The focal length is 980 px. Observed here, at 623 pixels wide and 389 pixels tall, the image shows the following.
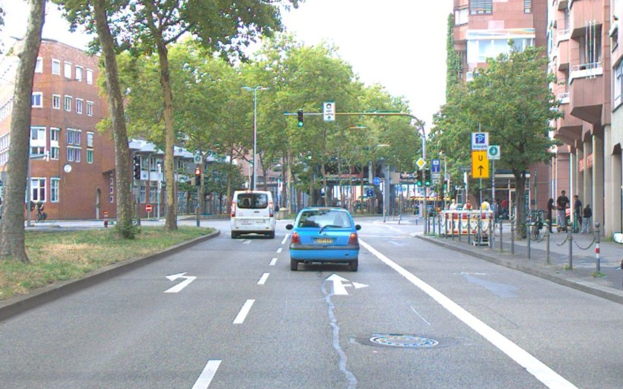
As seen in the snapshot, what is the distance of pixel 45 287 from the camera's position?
49.3ft

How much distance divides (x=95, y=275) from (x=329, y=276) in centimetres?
448

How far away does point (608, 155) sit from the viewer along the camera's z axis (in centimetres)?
3668

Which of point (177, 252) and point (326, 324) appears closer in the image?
point (326, 324)

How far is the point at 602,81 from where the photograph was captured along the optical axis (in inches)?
1457

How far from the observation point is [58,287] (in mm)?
15463

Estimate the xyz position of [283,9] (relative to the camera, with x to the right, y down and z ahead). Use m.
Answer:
(-1.28, -8.01, 44.72)

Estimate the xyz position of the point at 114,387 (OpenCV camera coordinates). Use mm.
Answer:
(-1608, 1503, 8080)

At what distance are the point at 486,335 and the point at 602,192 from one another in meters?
32.0

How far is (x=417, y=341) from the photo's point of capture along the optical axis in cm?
1088

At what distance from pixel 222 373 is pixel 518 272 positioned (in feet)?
45.3

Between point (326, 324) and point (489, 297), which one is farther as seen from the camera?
point (489, 297)

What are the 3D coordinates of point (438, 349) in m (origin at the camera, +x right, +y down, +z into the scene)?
(1.33, 1.54, 10.19)

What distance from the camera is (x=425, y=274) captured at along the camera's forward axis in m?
20.3

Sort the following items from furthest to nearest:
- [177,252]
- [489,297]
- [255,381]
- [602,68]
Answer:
[602,68] > [177,252] > [489,297] > [255,381]

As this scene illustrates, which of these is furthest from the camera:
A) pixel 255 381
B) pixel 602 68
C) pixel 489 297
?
pixel 602 68

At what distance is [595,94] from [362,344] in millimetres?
29350

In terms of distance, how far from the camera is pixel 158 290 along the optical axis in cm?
1620

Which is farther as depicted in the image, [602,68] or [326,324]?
[602,68]

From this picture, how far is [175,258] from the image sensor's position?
25.0m

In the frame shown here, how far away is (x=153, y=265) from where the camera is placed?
73.6 feet

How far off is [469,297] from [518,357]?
19.7 ft

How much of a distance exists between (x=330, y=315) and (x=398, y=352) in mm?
3174
